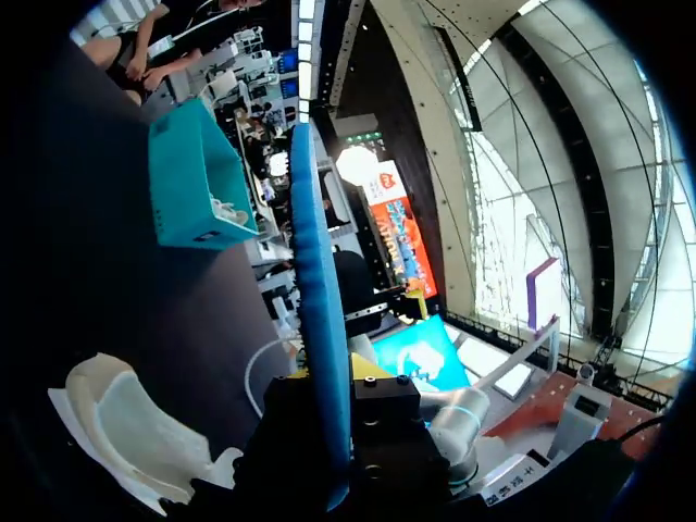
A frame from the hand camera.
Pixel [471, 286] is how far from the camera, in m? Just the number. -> 5.68
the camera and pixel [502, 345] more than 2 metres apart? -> Yes
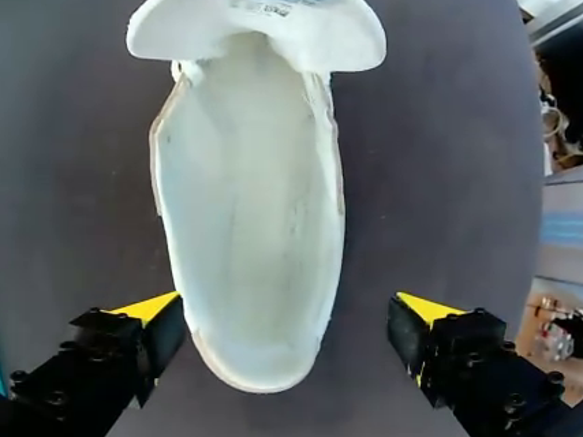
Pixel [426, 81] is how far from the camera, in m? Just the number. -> 0.24
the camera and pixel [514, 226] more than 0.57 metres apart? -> No
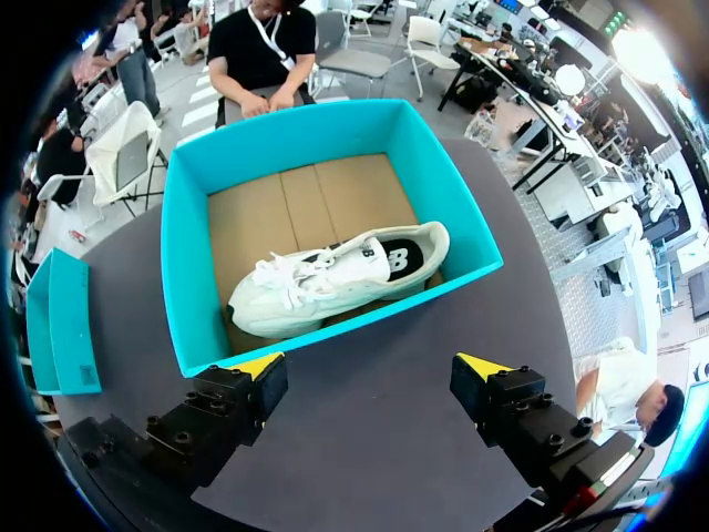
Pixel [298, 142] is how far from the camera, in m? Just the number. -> 0.32
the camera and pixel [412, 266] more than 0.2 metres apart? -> Yes
